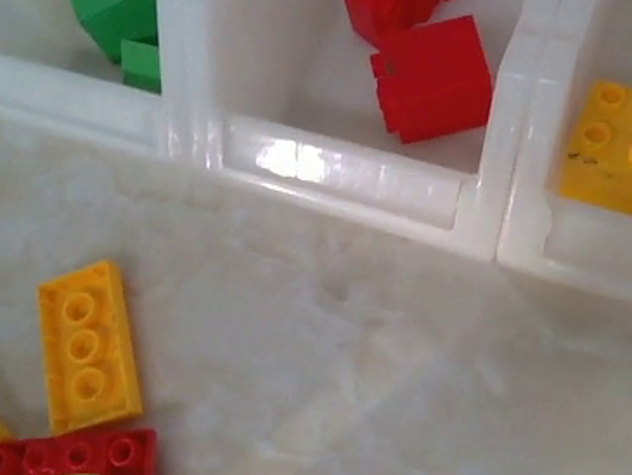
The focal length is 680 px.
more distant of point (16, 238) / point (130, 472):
Point (16, 238).
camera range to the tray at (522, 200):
0.210 m.
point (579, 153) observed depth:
0.219 m.
